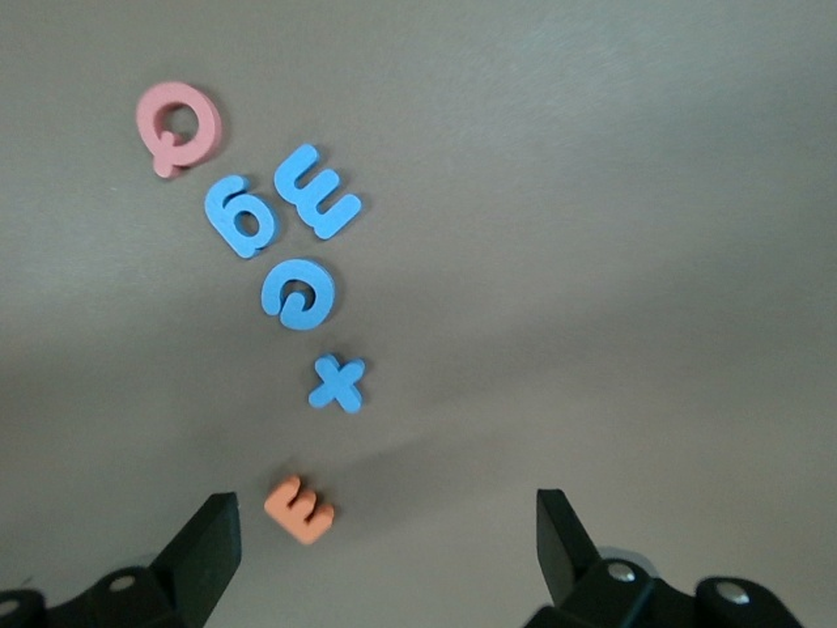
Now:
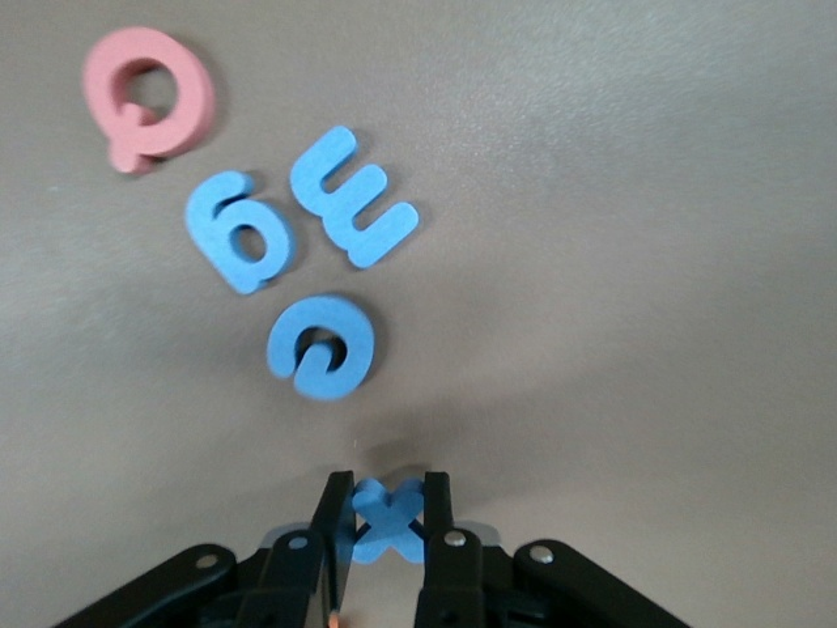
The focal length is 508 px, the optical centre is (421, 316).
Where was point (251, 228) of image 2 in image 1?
[249, 213]
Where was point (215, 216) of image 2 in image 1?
[224, 206]
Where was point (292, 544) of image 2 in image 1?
on the gripper
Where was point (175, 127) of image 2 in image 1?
[196, 147]
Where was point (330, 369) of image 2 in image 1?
[304, 309]
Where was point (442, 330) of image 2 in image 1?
[381, 281]
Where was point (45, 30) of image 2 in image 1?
[109, 83]
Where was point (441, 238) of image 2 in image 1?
[378, 218]
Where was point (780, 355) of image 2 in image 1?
[617, 296]
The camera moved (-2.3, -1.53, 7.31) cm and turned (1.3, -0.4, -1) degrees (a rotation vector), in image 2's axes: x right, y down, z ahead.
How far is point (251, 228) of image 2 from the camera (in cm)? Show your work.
Match in image 1: (249, 213)
Lens distortion: small
With the camera's turn undone = (249, 213) rotated by (-1.3, 0.4, 1) degrees = (255, 222)
Parallax in y = 222 - 228 = -6 px, too small to triangulate
Depth ~ 15.1 cm
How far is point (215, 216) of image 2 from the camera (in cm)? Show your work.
Match in image 1: (224, 206)
Lens distortion: small
With the camera's turn undone = (224, 206) rotated by (-1.3, 0.4, 1) degrees = (231, 215)
Parallax in x = 231 - 215 = 16 px
Pixels from centre = 231 - 421 = -190 px
Depth = (focal length * move right - pixels from centre * move ahead) / parallax = (508 * (-2.3) - (-190) * 7.31) / 16 = (-1168.4 - (-1388.9)) / 16 = 220.5 / 16 = 13.8 cm
